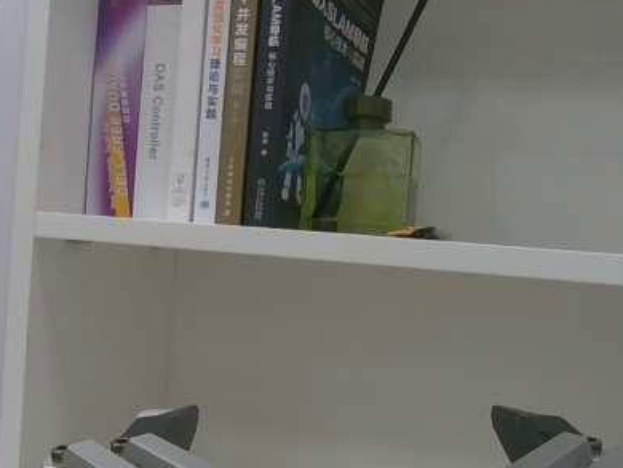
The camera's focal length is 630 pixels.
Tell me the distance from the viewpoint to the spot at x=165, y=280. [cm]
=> about 64.2 centimeters
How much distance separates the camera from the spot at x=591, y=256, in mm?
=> about 360 millimeters
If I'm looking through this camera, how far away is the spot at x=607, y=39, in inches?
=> about 23.0 inches
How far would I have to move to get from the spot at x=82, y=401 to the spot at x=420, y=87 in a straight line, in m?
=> about 0.424 meters
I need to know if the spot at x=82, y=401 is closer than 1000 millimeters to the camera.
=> yes
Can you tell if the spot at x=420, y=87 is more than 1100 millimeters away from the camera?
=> no
